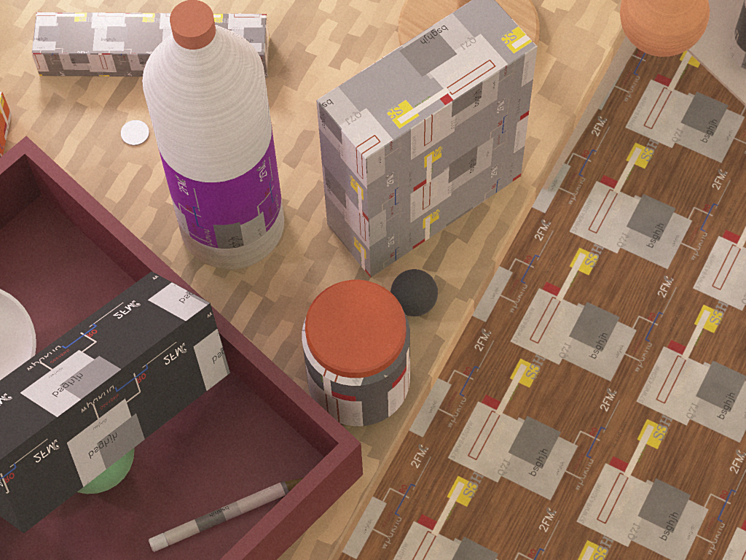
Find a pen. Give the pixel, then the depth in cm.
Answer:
(222, 515), 136.9 cm

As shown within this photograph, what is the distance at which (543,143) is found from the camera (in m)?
1.515

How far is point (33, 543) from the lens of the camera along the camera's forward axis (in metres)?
1.373

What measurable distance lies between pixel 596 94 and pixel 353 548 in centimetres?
73.6

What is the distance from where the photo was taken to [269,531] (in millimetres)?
1299

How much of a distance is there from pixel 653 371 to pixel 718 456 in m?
0.147

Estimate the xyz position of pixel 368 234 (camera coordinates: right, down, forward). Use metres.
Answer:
(-0.003, -0.036, 1.390)

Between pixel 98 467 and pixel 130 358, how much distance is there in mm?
85

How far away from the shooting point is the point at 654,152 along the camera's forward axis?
2.580 metres

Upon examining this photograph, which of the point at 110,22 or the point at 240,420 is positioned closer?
the point at 240,420

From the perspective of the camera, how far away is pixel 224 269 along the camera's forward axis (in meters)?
1.471

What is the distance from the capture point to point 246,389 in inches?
56.02

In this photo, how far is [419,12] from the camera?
1.555 metres

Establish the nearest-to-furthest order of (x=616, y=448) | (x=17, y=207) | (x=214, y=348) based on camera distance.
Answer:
(x=214, y=348) → (x=17, y=207) → (x=616, y=448)

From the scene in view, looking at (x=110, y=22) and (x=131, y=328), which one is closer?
(x=131, y=328)

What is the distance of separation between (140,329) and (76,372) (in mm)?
59

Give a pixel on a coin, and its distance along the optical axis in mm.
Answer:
(135,133), 1523 mm

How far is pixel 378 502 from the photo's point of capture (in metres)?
2.368

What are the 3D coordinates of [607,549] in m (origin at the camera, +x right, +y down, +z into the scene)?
(0.310, 0.355, 2.336)
